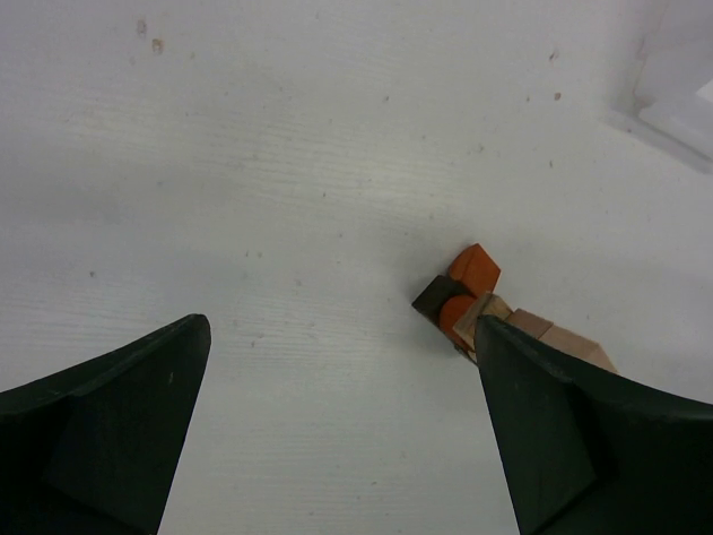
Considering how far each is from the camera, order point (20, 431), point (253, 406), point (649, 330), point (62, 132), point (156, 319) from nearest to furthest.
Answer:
point (20, 431) < point (62, 132) < point (156, 319) < point (253, 406) < point (649, 330)

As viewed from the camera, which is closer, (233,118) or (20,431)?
(20,431)

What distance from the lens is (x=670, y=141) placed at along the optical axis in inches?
13.70

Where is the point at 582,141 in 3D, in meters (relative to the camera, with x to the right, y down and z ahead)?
(0.169, -0.094, 0.326)

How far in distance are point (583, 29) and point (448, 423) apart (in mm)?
305

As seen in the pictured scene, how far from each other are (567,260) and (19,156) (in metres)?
0.36

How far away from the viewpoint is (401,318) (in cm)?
30.9

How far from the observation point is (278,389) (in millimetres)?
293

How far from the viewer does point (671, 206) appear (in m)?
0.36

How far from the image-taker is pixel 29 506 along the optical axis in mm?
74

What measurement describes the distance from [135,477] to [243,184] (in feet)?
0.62

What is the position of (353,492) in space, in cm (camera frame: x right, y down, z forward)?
(-0.2, 16.7, 32.4)

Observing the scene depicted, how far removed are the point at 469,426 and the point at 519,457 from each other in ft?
0.83

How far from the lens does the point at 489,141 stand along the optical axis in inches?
11.98

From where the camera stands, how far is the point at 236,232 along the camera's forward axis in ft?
0.88

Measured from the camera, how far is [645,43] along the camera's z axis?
32.5cm

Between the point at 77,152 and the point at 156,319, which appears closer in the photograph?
the point at 77,152

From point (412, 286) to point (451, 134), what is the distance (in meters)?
0.11

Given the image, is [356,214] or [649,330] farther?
[649,330]

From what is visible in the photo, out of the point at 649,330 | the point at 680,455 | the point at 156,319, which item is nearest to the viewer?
the point at 680,455

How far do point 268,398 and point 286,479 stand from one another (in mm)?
63

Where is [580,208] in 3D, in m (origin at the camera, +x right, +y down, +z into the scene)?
(0.173, -0.045, 0.336)

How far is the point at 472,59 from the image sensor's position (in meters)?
0.29
